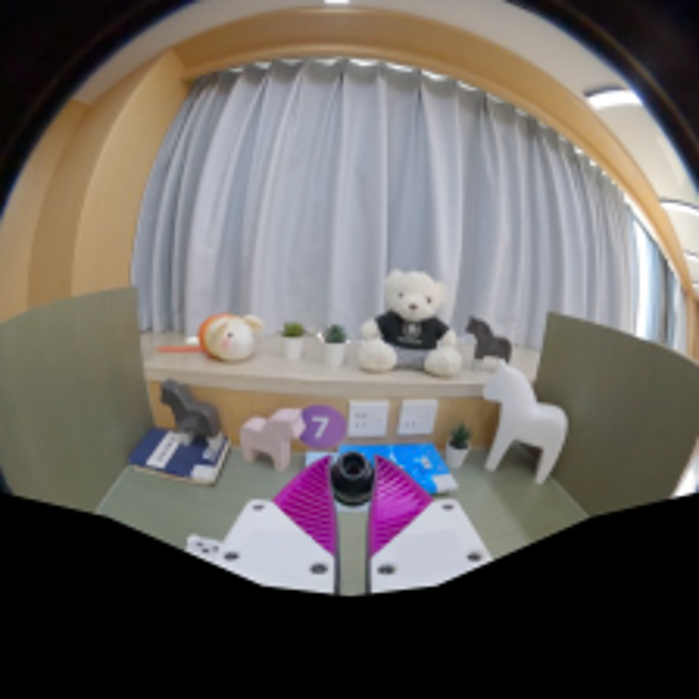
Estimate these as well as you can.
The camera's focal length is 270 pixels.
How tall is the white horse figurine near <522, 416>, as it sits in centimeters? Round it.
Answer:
About 23 cm.
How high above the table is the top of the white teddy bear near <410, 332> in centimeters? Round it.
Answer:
About 41 cm.
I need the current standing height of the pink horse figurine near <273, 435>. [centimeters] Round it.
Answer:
About 14 cm.
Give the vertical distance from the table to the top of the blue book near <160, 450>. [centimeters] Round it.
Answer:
About 3 cm.
